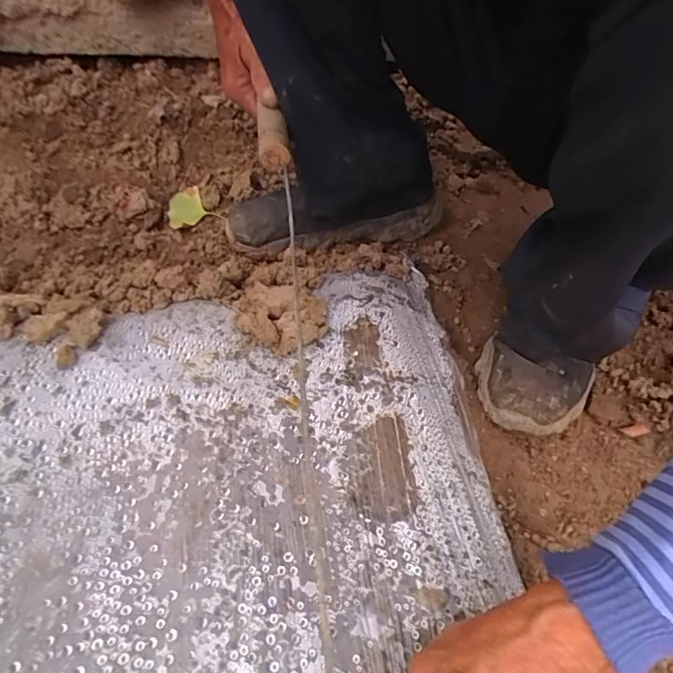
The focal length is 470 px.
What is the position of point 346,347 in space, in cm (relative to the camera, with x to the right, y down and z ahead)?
(0.9, 1.0, 42.1)

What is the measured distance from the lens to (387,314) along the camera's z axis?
45.2 cm

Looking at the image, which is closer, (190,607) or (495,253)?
(190,607)

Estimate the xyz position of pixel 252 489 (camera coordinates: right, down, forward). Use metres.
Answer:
(-0.061, 0.111, 0.340)

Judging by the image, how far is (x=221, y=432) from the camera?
1.184 feet

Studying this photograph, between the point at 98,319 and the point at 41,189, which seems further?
the point at 41,189

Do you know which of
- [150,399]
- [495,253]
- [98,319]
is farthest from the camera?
[495,253]

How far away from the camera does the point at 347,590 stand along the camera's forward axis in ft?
1.009

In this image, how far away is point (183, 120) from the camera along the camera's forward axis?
657mm

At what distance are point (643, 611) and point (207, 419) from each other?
293mm

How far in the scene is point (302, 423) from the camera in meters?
0.374

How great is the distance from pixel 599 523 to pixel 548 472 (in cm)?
5.7

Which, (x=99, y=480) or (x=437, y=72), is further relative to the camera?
(x=437, y=72)

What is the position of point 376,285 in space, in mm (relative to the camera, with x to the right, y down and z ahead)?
(41, -53, 482)

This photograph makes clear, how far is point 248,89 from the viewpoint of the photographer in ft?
1.508

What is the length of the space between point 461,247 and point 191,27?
0.482m

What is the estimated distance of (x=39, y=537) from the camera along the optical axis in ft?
1.007

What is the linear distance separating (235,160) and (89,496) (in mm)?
511

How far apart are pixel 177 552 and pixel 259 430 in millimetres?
100

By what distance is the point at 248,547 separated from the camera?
1.041 ft

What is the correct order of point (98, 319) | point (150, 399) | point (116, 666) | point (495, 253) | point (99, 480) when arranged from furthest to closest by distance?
1. point (495, 253)
2. point (98, 319)
3. point (150, 399)
4. point (99, 480)
5. point (116, 666)

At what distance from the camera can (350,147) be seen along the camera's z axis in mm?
480

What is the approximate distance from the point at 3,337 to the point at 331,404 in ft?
0.946
